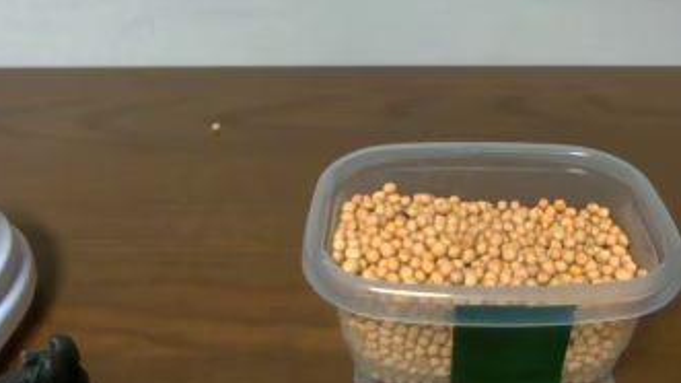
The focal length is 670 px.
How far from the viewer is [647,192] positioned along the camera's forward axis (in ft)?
0.97

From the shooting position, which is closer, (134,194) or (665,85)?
(134,194)

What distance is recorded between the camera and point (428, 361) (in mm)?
281

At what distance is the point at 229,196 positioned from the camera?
0.44 metres

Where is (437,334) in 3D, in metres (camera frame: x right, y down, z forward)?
(0.039, 0.057, 0.264)

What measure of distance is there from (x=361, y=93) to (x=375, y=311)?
334 mm

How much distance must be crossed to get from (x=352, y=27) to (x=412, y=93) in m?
0.09

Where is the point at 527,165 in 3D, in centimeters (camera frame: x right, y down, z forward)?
(9.6, -1.3, 33.2)

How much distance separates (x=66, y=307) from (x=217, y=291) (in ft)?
0.25

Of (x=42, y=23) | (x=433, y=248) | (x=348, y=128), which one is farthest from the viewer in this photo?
(x=42, y=23)

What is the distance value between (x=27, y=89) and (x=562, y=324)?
1.719 feet

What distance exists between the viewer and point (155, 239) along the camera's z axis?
41.1cm

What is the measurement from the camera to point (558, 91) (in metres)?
0.56

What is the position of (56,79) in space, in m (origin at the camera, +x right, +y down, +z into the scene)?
(-0.253, -0.101, 0.625)

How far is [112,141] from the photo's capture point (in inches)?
20.49

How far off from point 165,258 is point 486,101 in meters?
0.29

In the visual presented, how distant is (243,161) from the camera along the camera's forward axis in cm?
48.2

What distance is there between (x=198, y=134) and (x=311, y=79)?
0.12m

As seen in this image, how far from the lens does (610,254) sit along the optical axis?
29.4 centimetres

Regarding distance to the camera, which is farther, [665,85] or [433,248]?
[665,85]

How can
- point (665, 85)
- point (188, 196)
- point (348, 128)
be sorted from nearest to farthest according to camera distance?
point (188, 196) → point (348, 128) → point (665, 85)

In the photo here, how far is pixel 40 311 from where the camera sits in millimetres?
367

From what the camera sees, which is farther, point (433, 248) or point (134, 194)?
point (134, 194)
